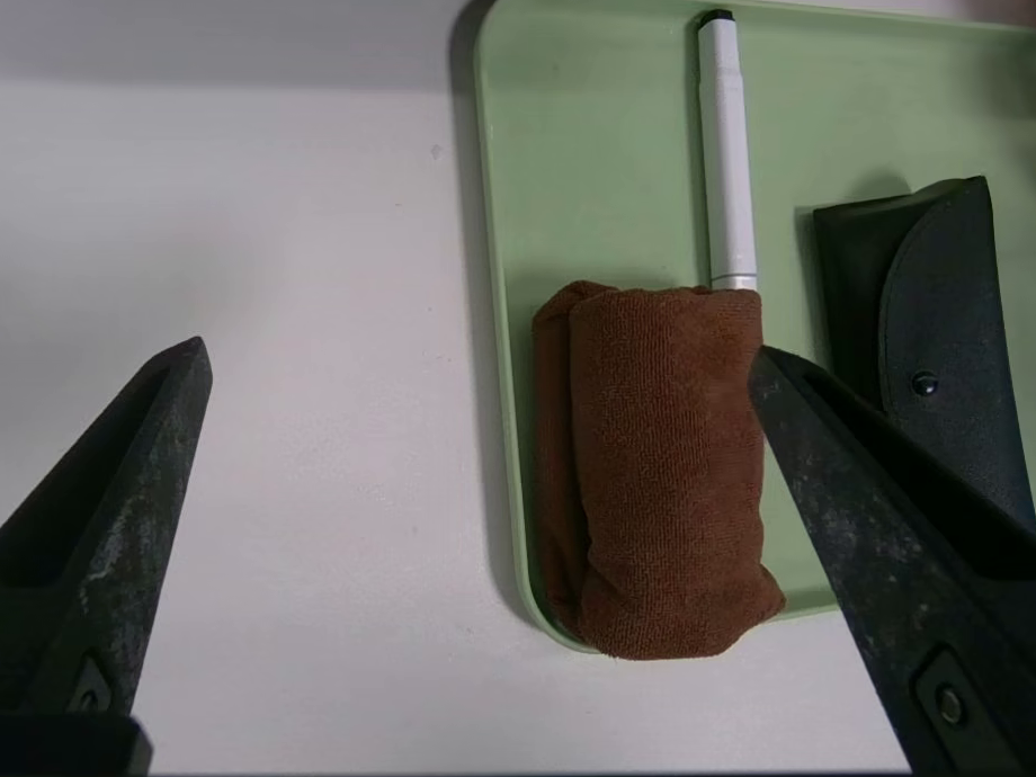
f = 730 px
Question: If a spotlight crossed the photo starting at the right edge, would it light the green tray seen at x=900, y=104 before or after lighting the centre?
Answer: Before

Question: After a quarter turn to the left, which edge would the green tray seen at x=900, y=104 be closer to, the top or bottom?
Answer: Top

